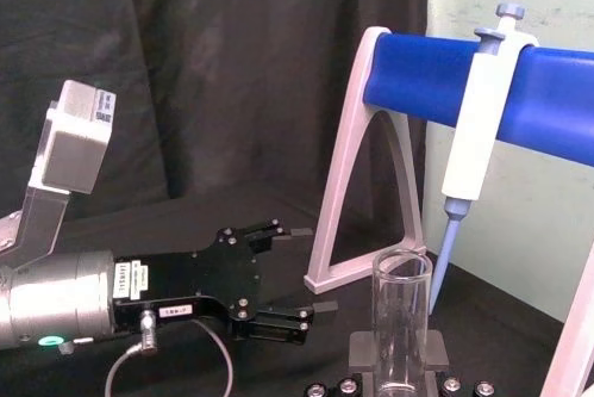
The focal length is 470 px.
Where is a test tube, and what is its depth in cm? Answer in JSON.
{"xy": [401, 270], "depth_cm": 14.5}
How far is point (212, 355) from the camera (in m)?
0.419
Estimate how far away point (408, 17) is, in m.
0.805
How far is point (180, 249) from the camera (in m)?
0.595
